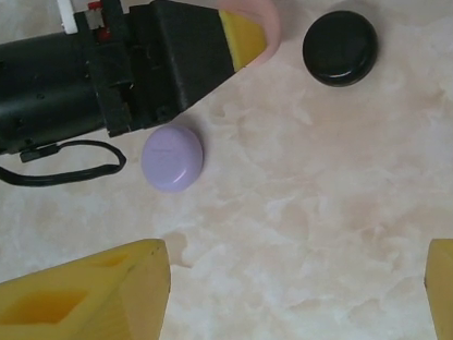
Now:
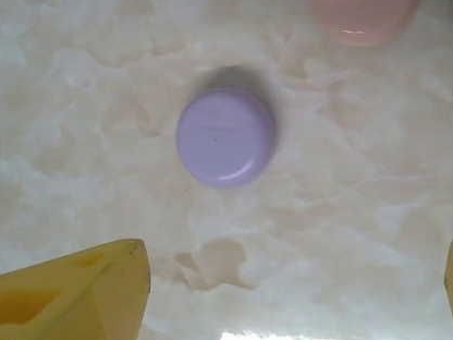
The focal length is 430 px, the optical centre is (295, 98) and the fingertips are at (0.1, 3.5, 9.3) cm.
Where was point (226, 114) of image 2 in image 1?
[167, 140]
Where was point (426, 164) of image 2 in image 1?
[296, 168]
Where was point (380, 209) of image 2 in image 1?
[269, 203]
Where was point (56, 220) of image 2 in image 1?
[75, 226]
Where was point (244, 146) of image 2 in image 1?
[178, 162]
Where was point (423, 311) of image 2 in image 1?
[297, 277]
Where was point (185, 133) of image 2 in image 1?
[145, 156]
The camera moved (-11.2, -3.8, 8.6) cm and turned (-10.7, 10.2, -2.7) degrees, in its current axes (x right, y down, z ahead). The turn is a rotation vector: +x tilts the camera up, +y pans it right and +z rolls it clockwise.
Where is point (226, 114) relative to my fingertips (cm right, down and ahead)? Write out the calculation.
In image 1: (167, 140)
Lens distortion: small
With the camera's turn undone = (167, 140) rotated by (10.7, -10.2, 2.7) degrees = (78, 51)
Disparity in x = 78 - 226 = -148 px
Pixels from centre = 78 - 295 = -217 px
Depth = (focal length · move right - pixels from centre · move ahead) / disparity = (430 · (-11.2) - (-217) · 8.6) / (-148) = (-4816 - (-1866.2)) / (-148) = -2949.8 / (-148) = 19.9 cm
Right of the camera = (x - centre x) · depth / focal length = (226 - 295) · 19.9 / 430 = -3.2 cm
Down from the camera = (y - centre y) · depth / focal length = (114 - 98) · 19.9 / 430 = 0.7 cm
Offset = (right, down, depth) - fingertips = (-3.2, 0.7, 19.9) - (0.1, 3.5, 9.3) = (-3.3, -2.8, 10.6) cm
Would closing now pinch that exact spot? no
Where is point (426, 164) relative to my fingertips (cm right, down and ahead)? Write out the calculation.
In image 1: (296, 168)
Lens distortion: small
With the camera's turn undone = (296, 168) rotated by (10.7, -10.2, 2.7) degrees = (218, 86)
Disparity in x = 218 - 426 = -208 px
Pixels from centre = 218 - 295 = -77 px
Depth = (focal length · move right - pixels from centre · move ahead) / disparity = (430 · (-11.2) - (-77) · 8.6) / (-208) = (-4816 - (-662.2)) / (-208) = -4153.8 / (-208) = 20.0 cm
Right of the camera = (x - centre x) · depth / focal length = (426 - 295) · 20.0 / 430 = 6.1 cm
Down from the camera = (y - centre y) · depth / focal length = (164 - 98) · 20.0 / 430 = 3.1 cm
Offset = (right, down, depth) - fingertips = (6.1, 3.1, 20.0) - (0.1, 3.5, 9.3) = (6.0, -0.4, 10.7) cm
Would closing now pinch that exact spot? no
